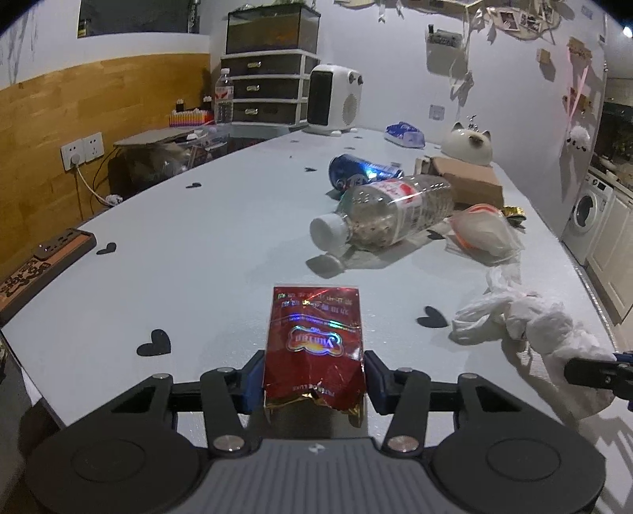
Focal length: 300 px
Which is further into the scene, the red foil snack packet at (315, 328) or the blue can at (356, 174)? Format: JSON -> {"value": "blue can"}
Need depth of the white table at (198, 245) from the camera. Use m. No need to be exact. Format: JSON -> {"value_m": 0.29}
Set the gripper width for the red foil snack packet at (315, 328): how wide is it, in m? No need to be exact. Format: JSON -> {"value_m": 0.05}
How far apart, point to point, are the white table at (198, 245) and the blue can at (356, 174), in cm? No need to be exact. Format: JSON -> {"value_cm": 22}
